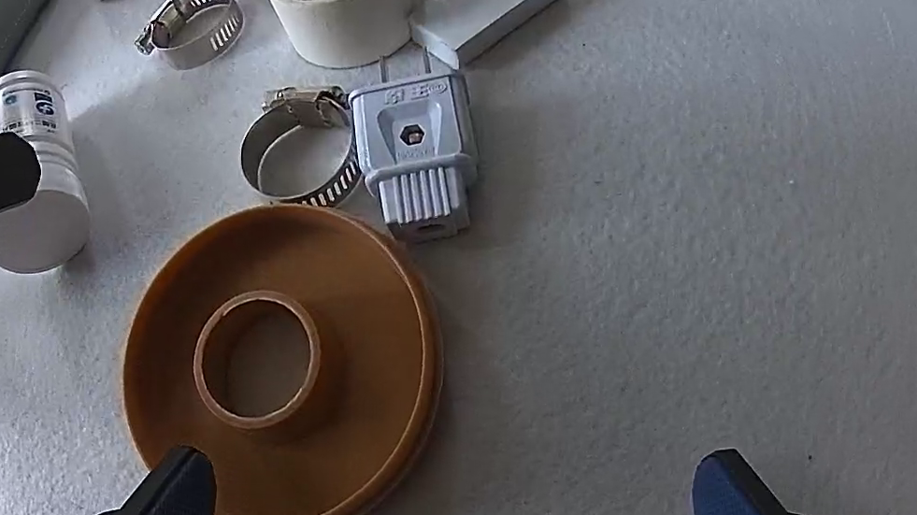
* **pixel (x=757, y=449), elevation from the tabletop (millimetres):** 0
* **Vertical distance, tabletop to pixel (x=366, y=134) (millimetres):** 16
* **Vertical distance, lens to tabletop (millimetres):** 135
